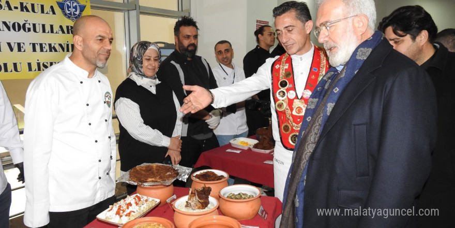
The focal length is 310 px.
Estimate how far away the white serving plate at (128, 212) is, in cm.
147.0
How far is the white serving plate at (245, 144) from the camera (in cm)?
312.9
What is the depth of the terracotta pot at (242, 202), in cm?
147.9
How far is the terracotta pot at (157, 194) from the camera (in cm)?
168.5
